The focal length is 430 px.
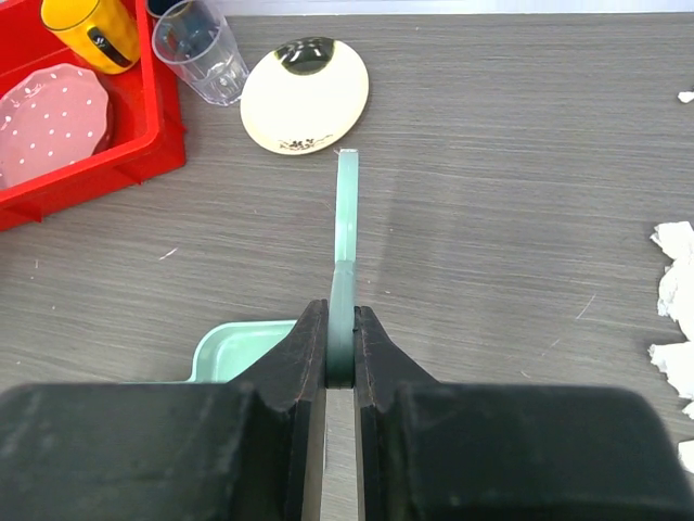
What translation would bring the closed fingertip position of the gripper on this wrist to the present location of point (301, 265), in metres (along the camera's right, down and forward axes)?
(-0.046, -0.012, 0.293)

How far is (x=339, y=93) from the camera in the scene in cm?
47.8

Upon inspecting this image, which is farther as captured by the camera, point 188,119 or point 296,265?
point 188,119

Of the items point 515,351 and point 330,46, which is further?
point 330,46

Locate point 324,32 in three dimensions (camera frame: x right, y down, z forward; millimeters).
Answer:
(-29, -277, 513)

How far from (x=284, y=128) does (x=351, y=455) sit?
0.350 metres

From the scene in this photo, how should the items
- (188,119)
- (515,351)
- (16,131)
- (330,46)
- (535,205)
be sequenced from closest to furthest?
(515,351)
(535,205)
(330,46)
(188,119)
(16,131)

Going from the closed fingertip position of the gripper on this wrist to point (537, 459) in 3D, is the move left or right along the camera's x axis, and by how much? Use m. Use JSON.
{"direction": "right", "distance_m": 0.017}

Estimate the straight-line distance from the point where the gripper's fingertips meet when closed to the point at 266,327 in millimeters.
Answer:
291

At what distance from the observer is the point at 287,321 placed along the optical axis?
0.421 m

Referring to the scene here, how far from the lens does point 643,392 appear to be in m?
0.347

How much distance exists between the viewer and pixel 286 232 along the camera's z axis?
1.497 feet

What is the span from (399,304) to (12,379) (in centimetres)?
45.5

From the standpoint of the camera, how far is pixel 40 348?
1.602 feet

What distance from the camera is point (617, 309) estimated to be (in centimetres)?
36.7

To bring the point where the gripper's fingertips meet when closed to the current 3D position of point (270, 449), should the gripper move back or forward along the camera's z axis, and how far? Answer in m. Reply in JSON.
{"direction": "back", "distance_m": 0.099}

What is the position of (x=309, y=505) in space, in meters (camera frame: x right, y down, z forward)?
(-0.007, 0.046, 0.079)

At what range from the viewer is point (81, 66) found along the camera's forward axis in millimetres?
577

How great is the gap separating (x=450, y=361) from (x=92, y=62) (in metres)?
0.563

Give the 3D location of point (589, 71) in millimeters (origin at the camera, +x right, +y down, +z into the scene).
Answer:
(244, -192, 426)

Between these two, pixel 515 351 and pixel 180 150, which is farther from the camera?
pixel 180 150

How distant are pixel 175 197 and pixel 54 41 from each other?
0.320m

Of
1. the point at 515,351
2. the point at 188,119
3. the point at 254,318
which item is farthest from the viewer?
the point at 188,119

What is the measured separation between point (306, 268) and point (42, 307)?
0.331 metres

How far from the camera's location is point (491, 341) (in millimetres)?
383

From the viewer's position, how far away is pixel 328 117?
0.476m
